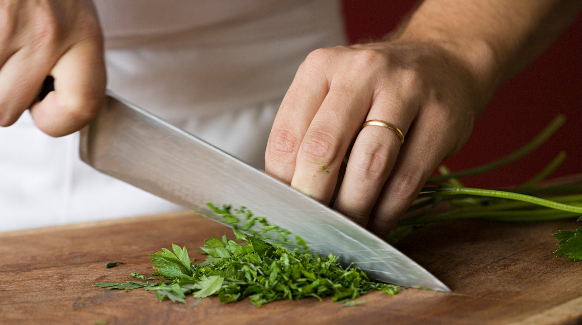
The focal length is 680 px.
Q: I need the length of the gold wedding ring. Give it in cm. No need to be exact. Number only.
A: 2
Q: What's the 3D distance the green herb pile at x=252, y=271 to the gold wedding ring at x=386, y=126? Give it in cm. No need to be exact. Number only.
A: 10
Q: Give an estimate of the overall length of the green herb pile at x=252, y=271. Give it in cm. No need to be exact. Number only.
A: 15
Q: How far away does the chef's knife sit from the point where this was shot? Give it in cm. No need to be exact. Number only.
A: 37
